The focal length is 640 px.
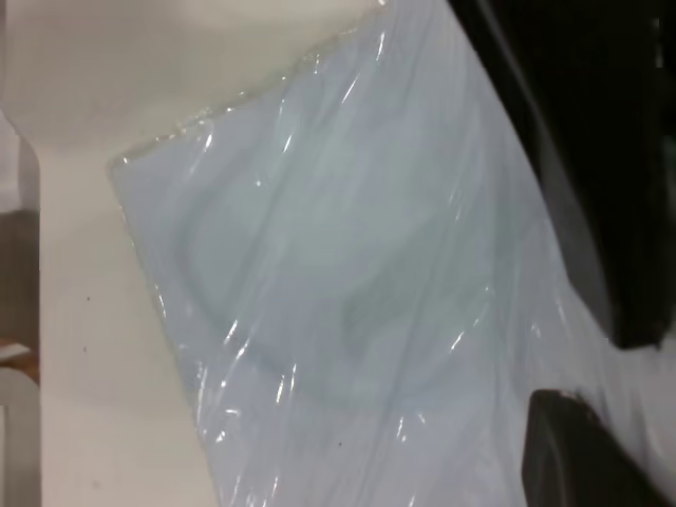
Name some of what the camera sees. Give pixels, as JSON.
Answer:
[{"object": "film", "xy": [338, 263]}]

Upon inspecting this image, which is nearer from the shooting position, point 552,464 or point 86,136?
point 552,464

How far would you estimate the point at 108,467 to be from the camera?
11.28 inches

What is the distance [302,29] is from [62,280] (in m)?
0.187

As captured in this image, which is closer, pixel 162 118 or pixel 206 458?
pixel 206 458

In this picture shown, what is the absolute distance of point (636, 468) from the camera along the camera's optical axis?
0.118 meters

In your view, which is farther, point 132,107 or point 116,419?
point 132,107

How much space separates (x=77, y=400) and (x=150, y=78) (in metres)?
0.184

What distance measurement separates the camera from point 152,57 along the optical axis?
37.8cm

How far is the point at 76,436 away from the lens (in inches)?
11.66

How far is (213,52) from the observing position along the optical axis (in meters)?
0.369

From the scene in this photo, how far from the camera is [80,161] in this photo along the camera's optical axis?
362mm

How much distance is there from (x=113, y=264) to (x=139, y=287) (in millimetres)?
22

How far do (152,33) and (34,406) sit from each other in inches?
8.72

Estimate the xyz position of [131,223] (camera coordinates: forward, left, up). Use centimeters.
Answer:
(33.7, 10.5, 1.9)

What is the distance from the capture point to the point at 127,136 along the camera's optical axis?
36.0 centimetres

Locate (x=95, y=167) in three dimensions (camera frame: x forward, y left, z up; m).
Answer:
(0.357, 0.131, 0.051)

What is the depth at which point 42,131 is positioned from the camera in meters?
0.377
